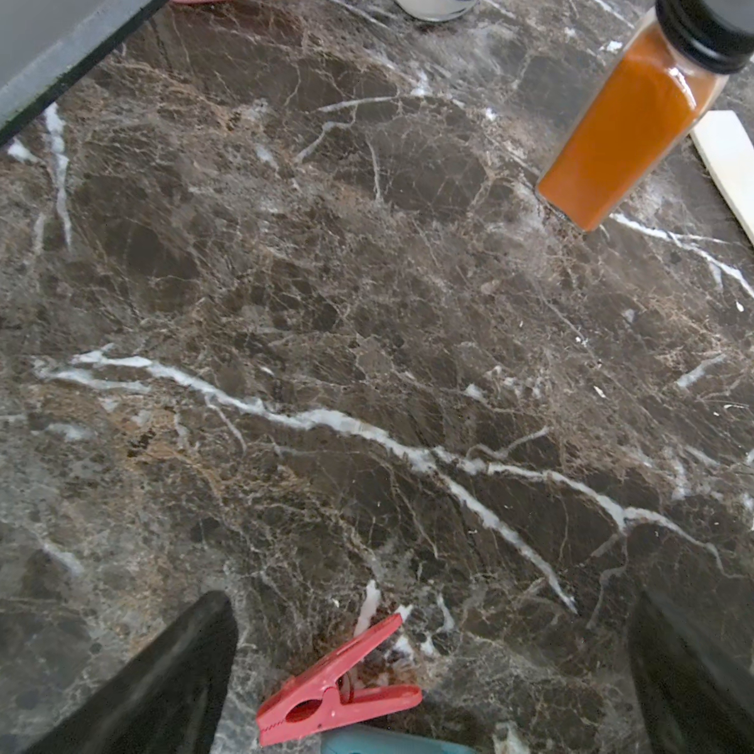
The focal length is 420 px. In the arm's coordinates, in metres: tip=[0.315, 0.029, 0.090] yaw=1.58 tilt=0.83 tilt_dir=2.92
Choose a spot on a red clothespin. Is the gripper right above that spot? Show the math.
Red clothespin: pixel (315, 705)
Where the gripper would land: (379, 578)
Error right in the image ≈ -0.021 m
Error up in the image ≈ -0.037 m
Image right, in the arm's axes = (cos(yaw), sin(yaw)) = (cos(1.58), sin(1.58)) = (-0.009, 1.000)
Image up, in the arm's axes = (-sin(yaw), cos(yaw)) = (-1.000, -0.009)
Move = error right × image right + error up × image up = -0.021 × (-0.009, 1.000) + (-0.037) × (-1.000, -0.009) = (0.037, -0.021) m
New position = tip + move = (0.315, 0.029) + (0.037, -0.021) = (0.352, 0.008) m
Length of the move = √(0.037² + (-0.021)²) = 0.043 m
Lined up (within 0.02 m)? 0.043 ≥ 0.02, so no
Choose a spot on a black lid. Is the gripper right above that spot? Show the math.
Black lid: pixel (717, 32)
Where the gripper would land: (379, 578)
Error right in the image ≈ 0.100 m
Error up in the image ≈ 0.174 m
Image right, in the arm's axes = (cos(yaw), sin(yaw)) = (cos(1.58), sin(1.58)) = (-0.009, 1.000)
Image up, in the arm's axes = (-sin(yaw), cos(yaw)) = (-1.000, -0.009)
Move = error right × image right + error up × image up = 0.100 × (-0.009, 1.000) + 0.174 × (-1.000, -0.009) = (-0.175, 0.098) m
New position = tip + move = (0.315, 0.029) + (-0.175, 0.098) = (0.140, 0.127) m
Length of the move = √((-0.175)² + 0.098²) = 0.201 m
Lined up (within 0.02 m)? 0.201 ≥ 0.02, so no
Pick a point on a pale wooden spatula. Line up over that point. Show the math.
Pale wooden spatula: pixel (721, 139)
Where the gripper would land: (379, 578)
Error right in the image ≈ 0.229 m
Error up in the image ≈ 0.261 m
Image right, in the arm's axes = (cos(yaw), sin(yaw)) = (cos(1.58), sin(1.58)) = (-0.009, 1.000)
Image up, in the arm's axes = (-sin(yaw), cos(yaw)) = (-1.000, -0.009)
Move = error right × image right + error up × image up = 0.229 × (-0.009, 1.000) + 0.261 × (-1.000, -0.009) = (-0.263, 0.227) m
New position = tip + move = (0.315, 0.029) + (-0.263, 0.227) = (0.052, 0.256) m
Length of the move = √((-0.263)² + 0.227²) = 0.347 m
Already lined up (within 0.02 m)? 0.347 ≥ 0.02, so no
